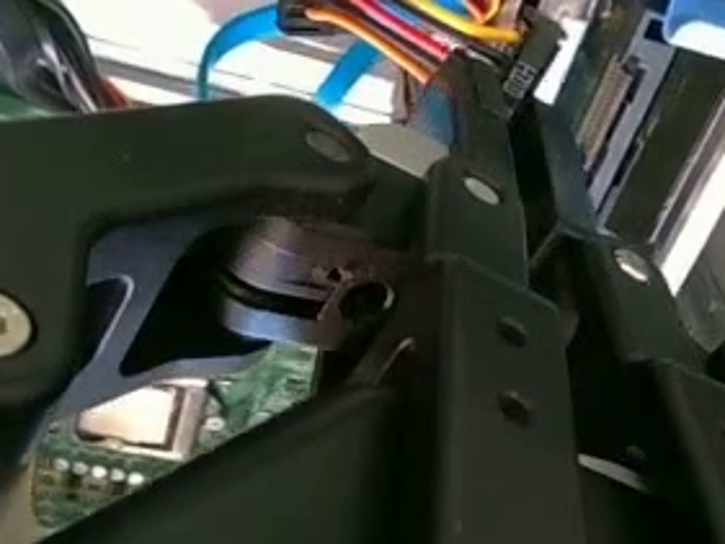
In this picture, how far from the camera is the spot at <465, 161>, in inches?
About 5.2 inches from the camera.

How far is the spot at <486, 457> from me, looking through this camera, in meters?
0.080 meters or so.

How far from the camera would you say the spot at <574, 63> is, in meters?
I'd estimate 0.192 meters.

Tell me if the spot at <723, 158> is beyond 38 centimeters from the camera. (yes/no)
no

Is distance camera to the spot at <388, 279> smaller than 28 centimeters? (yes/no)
yes

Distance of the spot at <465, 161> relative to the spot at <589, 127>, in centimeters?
About 6.6 centimeters apart.

